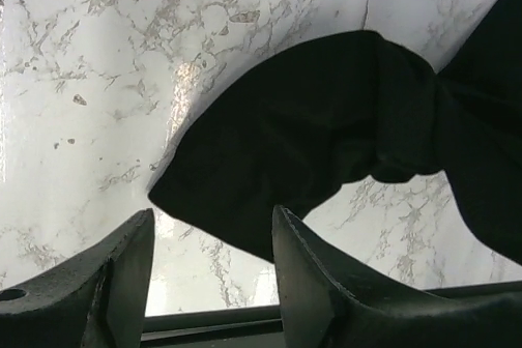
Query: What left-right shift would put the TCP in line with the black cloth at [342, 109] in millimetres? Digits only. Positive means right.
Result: 109
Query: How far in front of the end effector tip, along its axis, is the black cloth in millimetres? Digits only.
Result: 176
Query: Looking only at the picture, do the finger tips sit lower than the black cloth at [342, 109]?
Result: yes
